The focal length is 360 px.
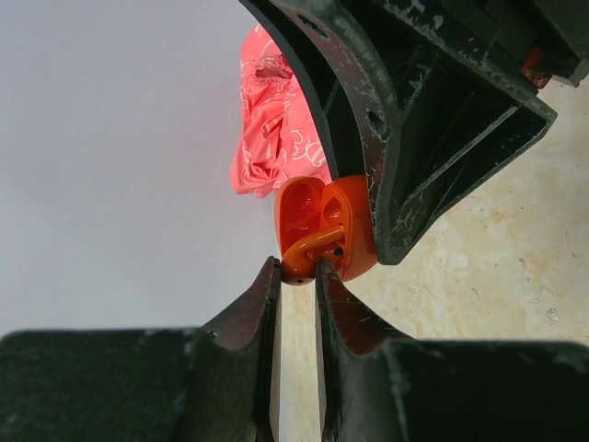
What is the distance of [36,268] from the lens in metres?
0.562

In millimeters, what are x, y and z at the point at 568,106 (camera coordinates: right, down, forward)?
(185, -79, 244)

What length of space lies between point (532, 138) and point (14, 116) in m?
0.679

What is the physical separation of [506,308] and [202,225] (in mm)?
531

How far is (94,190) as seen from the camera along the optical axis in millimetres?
598

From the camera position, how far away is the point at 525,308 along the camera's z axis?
278 millimetres

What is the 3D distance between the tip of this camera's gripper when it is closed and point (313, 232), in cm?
1.7

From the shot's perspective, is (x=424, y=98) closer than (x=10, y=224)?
Yes

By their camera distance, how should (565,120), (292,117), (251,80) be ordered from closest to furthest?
(565,120)
(292,117)
(251,80)

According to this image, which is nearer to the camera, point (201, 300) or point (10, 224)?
point (10, 224)

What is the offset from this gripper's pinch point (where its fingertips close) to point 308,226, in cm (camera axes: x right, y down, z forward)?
(0.3, -1.7, 0.6)

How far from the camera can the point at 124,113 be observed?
61.7 centimetres

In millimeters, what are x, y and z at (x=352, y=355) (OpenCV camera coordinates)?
(7, 17, 45)

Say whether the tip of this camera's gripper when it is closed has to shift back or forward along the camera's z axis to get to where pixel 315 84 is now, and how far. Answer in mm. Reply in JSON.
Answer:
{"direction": "back", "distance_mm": 30}

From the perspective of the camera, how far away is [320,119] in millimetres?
132

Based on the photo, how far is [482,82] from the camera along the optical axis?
0.094 meters

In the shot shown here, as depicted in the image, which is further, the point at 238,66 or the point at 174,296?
the point at 238,66

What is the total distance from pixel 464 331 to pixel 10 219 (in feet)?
2.097

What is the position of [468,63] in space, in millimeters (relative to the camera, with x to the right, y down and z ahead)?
(39, -36, 81)

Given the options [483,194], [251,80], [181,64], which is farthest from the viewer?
[181,64]

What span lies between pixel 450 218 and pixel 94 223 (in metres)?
0.552

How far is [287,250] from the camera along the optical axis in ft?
0.466

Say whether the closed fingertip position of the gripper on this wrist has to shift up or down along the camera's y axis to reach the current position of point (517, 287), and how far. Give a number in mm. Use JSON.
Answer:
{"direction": "down", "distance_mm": 34}

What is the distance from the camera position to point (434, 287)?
36.3 centimetres

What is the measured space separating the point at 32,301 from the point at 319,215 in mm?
606

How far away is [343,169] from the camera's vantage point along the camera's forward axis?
0.146 metres

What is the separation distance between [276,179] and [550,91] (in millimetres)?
338
